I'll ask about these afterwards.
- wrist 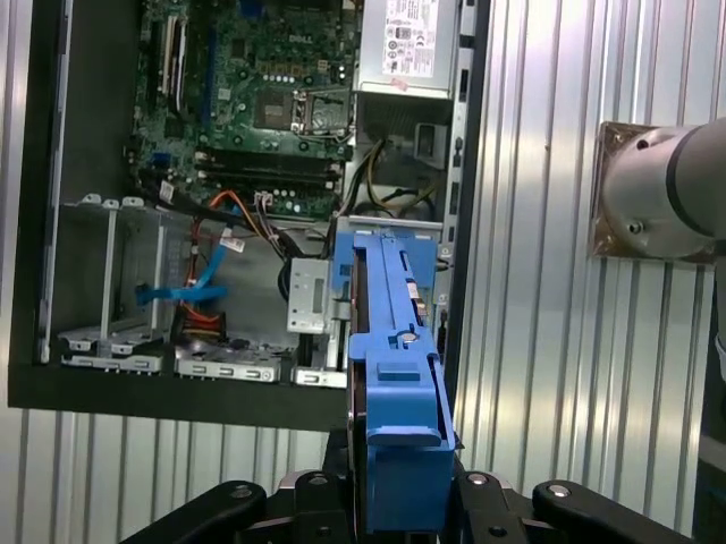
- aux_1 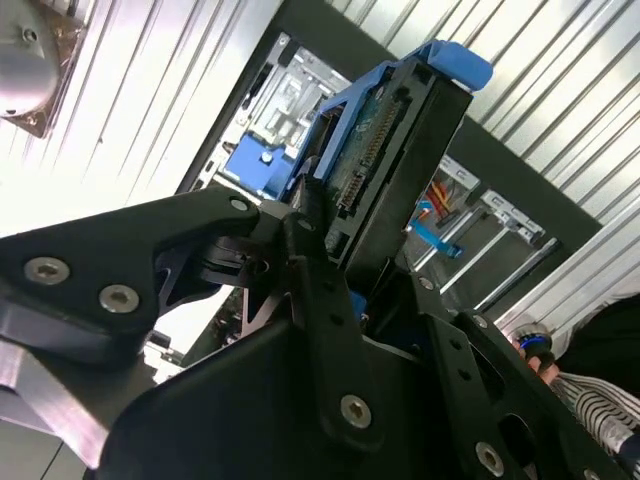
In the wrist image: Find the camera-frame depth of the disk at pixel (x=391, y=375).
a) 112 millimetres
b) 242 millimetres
a
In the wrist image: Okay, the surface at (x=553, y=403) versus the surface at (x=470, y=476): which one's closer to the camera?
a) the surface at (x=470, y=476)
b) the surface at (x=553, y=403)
a
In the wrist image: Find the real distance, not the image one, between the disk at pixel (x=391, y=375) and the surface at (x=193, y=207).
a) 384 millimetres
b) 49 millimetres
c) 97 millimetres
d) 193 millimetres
a
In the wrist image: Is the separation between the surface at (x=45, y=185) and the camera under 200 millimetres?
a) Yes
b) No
b
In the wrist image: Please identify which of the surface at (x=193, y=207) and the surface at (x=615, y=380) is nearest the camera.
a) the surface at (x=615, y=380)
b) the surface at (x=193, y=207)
b
